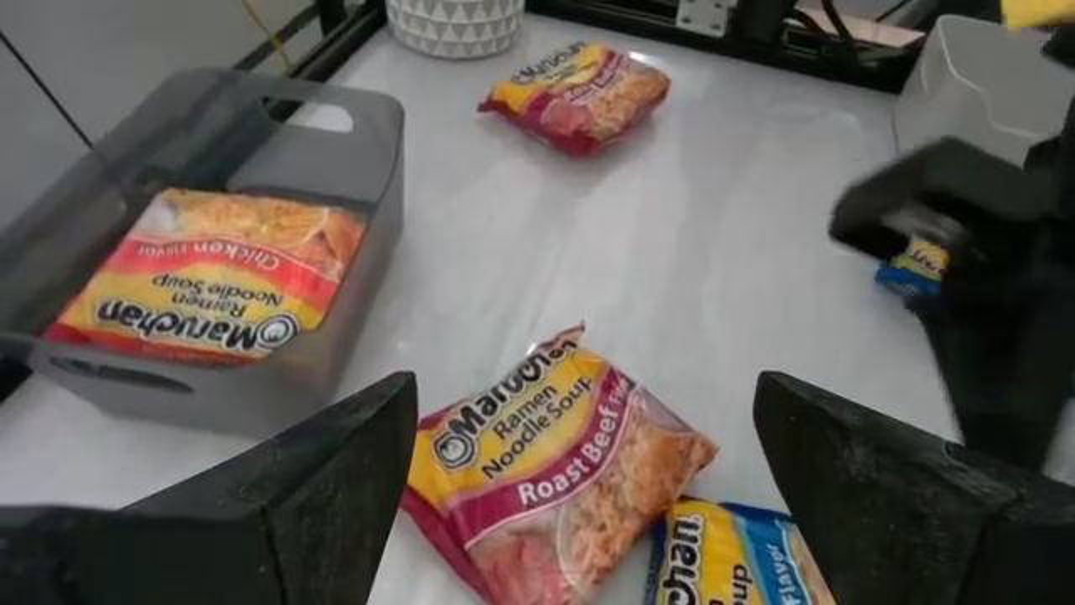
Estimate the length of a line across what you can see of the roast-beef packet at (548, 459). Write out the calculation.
True span ~ 11.7 cm
Edge pixels: (452, 570), (624, 374)
Span in the image = sqrt((624 - 452)**2 + (570 - 374)**2) = 261 px
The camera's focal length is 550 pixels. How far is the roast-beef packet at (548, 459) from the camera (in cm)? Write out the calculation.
Distance = focal length * true span / span in the image = 550 * 11.7 / 261 = 24.7 cm
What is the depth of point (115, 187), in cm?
28.9
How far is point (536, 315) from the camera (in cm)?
33.6
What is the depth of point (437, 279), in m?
0.347
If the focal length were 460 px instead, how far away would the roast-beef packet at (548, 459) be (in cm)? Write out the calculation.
Distance = focal length * true span / span in the image = 460 * 11.7 / 261 = 20.6 cm
